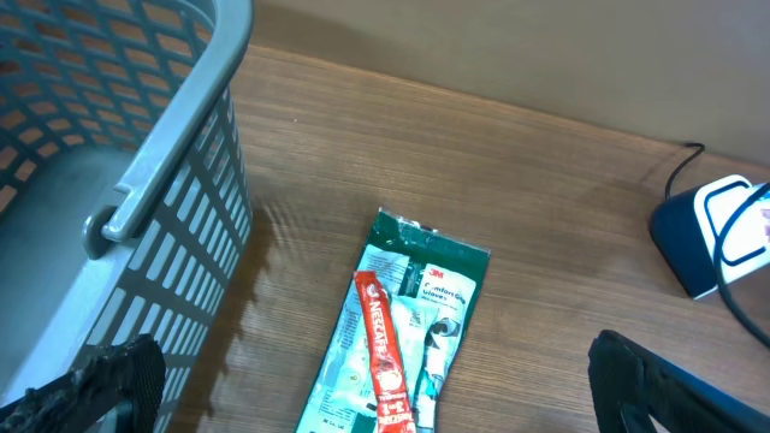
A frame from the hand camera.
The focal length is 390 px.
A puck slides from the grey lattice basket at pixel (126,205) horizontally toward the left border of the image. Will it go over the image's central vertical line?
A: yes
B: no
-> B
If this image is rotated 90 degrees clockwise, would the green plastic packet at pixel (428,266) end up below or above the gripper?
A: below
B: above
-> A
